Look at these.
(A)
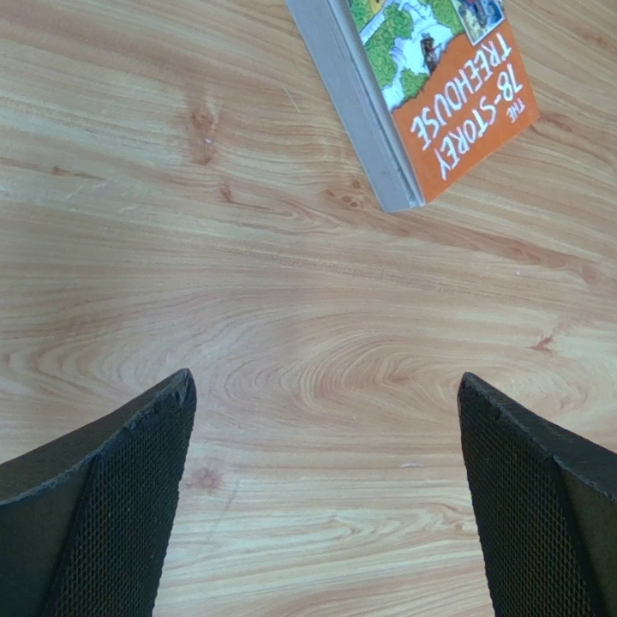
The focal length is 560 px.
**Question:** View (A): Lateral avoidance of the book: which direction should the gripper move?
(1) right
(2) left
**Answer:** 2

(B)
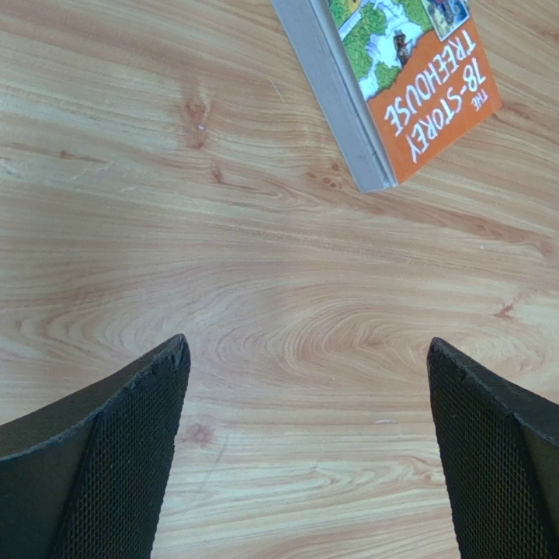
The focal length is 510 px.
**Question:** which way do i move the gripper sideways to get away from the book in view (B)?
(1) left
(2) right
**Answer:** 1

